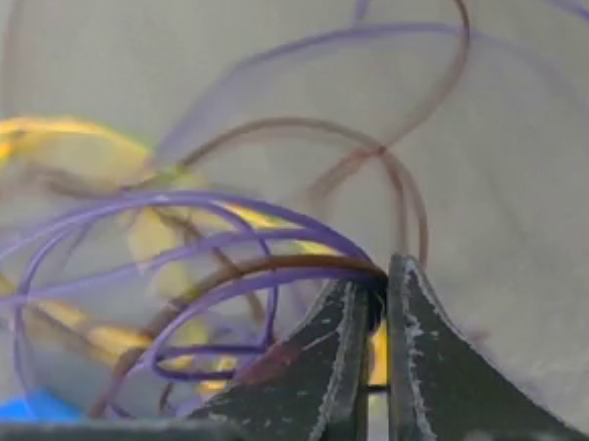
As for the surface at 565,235 and the surface at 37,344, the farther away is the surface at 37,344.
Relative to the camera, the surface at 116,132 sits at a depth of 36cm.
Weighing the surface at 484,185 against the surface at 274,231 for camera distance, the nearer is the surface at 484,185.
The distance from the camera to the surface at 472,98 is 23cm.
